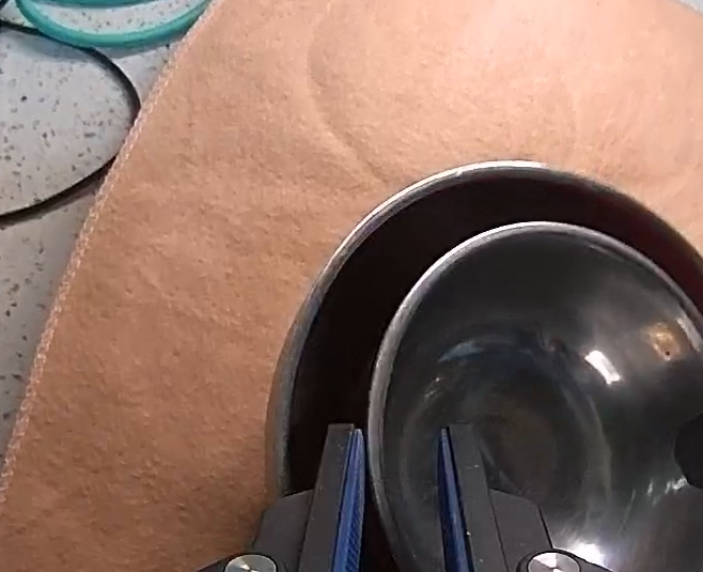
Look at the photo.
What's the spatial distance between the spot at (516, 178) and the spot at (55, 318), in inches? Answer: 5.3in.
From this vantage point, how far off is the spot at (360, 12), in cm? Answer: 25.6cm.
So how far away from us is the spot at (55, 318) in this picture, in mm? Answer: 177mm.
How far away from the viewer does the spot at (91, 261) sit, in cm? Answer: 18.6cm.
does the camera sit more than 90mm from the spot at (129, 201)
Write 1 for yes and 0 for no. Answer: 1
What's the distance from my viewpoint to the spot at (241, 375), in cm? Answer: 19.2cm.
